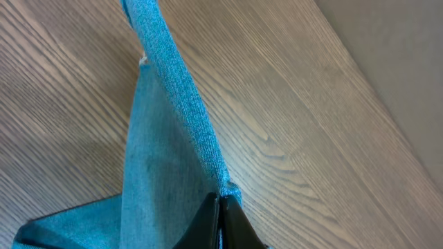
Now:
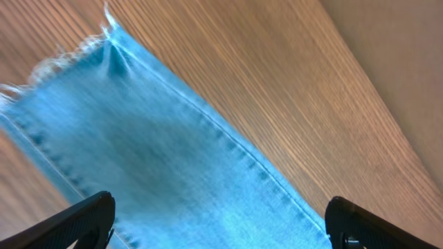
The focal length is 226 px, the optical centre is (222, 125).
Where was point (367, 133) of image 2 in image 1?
[316, 42]
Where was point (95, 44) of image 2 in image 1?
out of view
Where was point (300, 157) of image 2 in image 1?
[266, 54]
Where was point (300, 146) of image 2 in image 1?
[266, 47]
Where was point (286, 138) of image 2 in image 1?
[254, 39]
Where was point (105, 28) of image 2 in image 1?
out of view
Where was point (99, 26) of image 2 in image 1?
out of view
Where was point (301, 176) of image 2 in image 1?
[268, 68]
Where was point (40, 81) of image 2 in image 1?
out of view
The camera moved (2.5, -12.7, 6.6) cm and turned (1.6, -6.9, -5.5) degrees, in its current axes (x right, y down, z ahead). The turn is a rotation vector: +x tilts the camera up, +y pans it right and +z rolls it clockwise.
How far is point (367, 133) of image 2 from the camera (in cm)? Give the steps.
In image 1: (316, 42)
Lens distortion: small
Corrected for the turn = (316, 42) rotated by (-1.6, 6.9, 5.5) degrees = (356, 55)
Shift in y = 55 - 133 = -78 px
Pixels from centre = 55 - 125 = -70 px
Depth = (focal length * move down - pixels from centre * move ahead) / shift = (226 * (-12.7) - (-70) * 6.6) / (-78) = (-2870.2 - (-462)) / (-78) = -2408.2 / (-78) = 30.9 cm
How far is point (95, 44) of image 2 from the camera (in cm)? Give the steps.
In image 1: out of view, so can't triangulate
Depth by eye ≈ 21.1 cm
